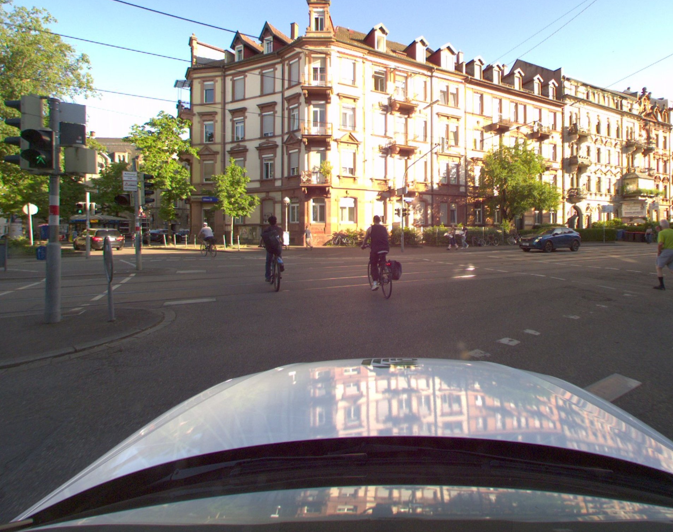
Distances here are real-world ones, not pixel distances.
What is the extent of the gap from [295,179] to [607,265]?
2163 centimetres

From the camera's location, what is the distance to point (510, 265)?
513 inches

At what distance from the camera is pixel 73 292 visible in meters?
8.87

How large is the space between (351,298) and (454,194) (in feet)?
86.5

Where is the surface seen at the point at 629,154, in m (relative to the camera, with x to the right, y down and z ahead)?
(39.02, -14.49, 39.37)

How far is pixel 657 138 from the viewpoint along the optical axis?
1624 inches

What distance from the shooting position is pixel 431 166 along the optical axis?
2938 cm

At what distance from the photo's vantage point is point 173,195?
96.6 ft

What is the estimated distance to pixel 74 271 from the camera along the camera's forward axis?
40.9 ft

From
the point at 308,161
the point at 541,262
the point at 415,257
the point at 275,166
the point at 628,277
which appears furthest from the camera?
the point at 275,166

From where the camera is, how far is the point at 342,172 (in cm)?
2649

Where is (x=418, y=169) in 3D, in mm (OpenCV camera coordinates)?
(7396, -8500, 29140)

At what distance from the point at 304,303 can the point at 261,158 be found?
25.6 meters

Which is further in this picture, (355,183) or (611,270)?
(355,183)

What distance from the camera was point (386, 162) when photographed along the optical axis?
2795 cm

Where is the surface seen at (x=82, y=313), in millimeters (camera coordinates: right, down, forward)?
(-4028, 706, 6299)

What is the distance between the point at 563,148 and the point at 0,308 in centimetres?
4481

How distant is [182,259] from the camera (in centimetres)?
1770

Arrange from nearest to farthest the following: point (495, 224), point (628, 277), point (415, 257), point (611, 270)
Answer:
point (628, 277)
point (611, 270)
point (415, 257)
point (495, 224)

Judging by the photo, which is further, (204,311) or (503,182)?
(503,182)

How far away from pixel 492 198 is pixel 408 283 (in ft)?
91.0

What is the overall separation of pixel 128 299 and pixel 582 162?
43.9m

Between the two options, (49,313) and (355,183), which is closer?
(49,313)
